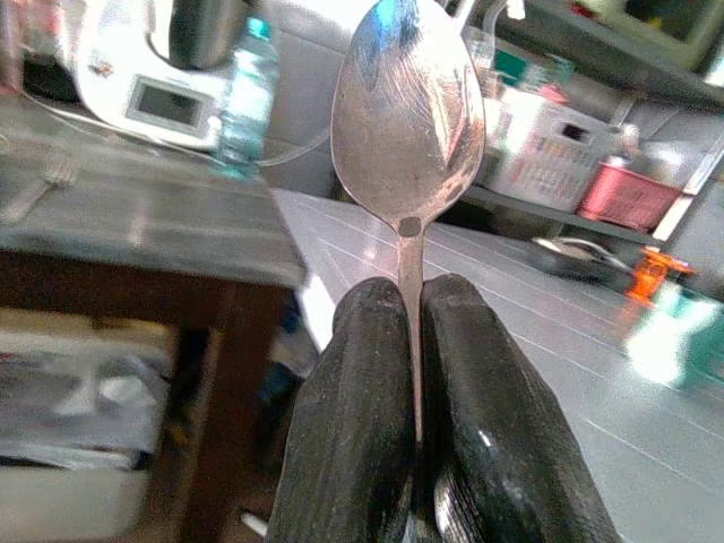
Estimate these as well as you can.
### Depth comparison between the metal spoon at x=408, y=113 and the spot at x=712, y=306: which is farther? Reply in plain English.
Out of the metal spoon at x=408, y=113 and the spot at x=712, y=306, the one further from the camera is the spot at x=712, y=306.

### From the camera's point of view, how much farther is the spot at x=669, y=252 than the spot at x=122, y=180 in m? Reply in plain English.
The depth of the spot at x=669, y=252 exceeds that of the spot at x=122, y=180 by 0.562 m.

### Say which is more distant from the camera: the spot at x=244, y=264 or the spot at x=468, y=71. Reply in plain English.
Between the spot at x=244, y=264 and the spot at x=468, y=71, the greater distance from the camera belongs to the spot at x=244, y=264.

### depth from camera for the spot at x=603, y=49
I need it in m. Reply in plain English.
In this image, the depth of the spot at x=603, y=49 is roughly 0.903 m.

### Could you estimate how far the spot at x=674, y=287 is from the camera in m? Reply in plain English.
In this image, the depth of the spot at x=674, y=287 is roughly 0.469 m.

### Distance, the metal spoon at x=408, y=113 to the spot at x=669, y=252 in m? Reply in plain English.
Straight-line distance, the metal spoon at x=408, y=113 to the spot at x=669, y=252: 1.232 m.

